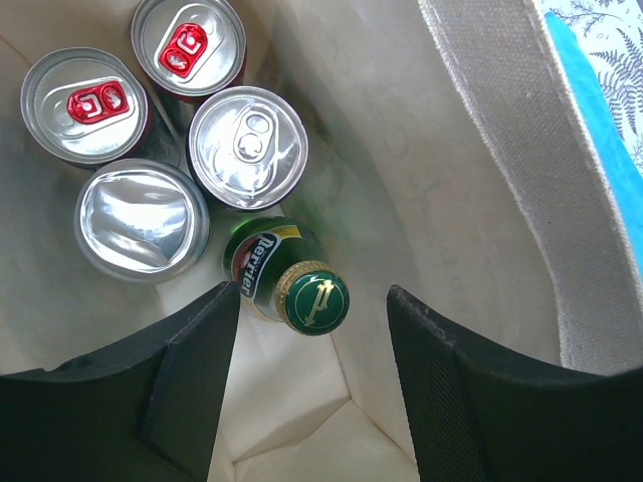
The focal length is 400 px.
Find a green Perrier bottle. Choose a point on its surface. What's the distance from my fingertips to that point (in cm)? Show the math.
Where the fingertips would meet: at (309, 292), depth ~ 14.9 cm
Green Perrier bottle: at (275, 258), depth ~ 18.9 cm
Ahead = object depth - fingertip depth = 18.9 - 14.9 = 4.0 cm
Right of the fingertips ~ -1.7 cm
Down from the fingertips ~ -1.1 cm
Straight-line distance = sqrt(ahead**2 + right**2 + down**2) = sqrt(4.0**2 + (-1.7)**2 + (-1.1)**2) = 4.5 cm
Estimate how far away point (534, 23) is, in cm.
9.0
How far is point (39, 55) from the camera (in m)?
0.18
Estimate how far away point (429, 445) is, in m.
0.09
